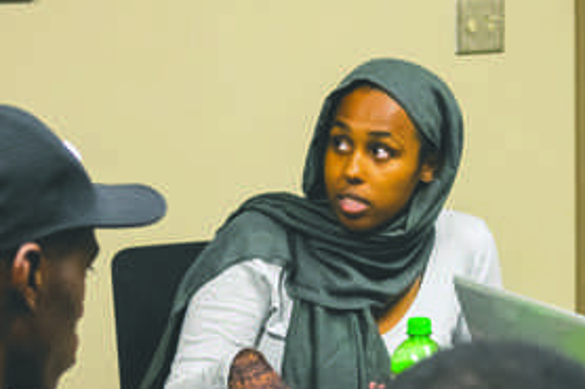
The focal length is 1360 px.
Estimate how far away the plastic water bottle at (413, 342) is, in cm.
224.0
